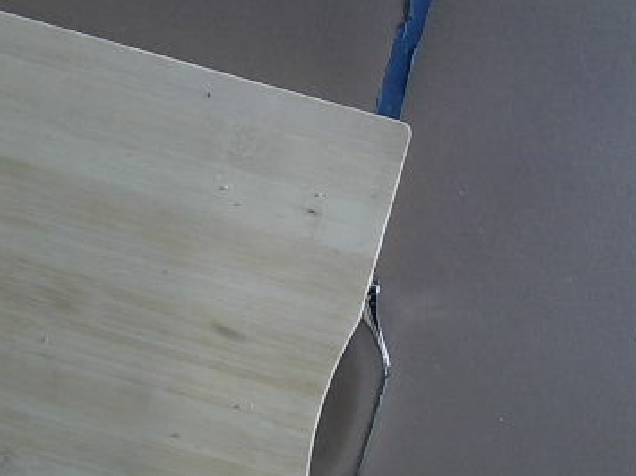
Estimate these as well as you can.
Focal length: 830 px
Kindly provide the distance between the metal handle at x=350, y=426 and pixel x=532, y=430. (in metres) Answer in a sentence.
=> From the metal handle at x=350, y=426 to pixel x=532, y=430 it is 0.077 m.
I want to know how far the metal handle at x=350, y=426 is from the camera. (in metres) Answer in a sentence.
=> Seen from the camera, the metal handle at x=350, y=426 lies at a depth of 0.348 m.
I want to know how far pixel x=411, y=301 is from the camera. (in metres) Answer in a sentence.
=> Pixel x=411, y=301 sits 0.347 m from the camera.
What depth would a depth sensor at the camera report for pixel x=17, y=20? (in metres) Answer in a sentence.
=> From the lens, pixel x=17, y=20 is about 0.327 m away.
Tell me the distance from the viewpoint to pixel x=532, y=430. (in metres) Answer in a sentence.
=> Along the camera's viewing axis, pixel x=532, y=430 is 0.351 m out.
depth from camera for pixel x=337, y=83
(in metres) Answer in a sentence.
=> In this image, the depth of pixel x=337, y=83 is roughly 0.342 m.
Let me know the depth of pixel x=473, y=72. (in metres) Answer in a sentence.
=> The estimated depth of pixel x=473, y=72 from the camera is 0.344 m.
Does pixel x=31, y=426 fall at a range of less than 0.5 m from the camera? Yes or no?
=> yes
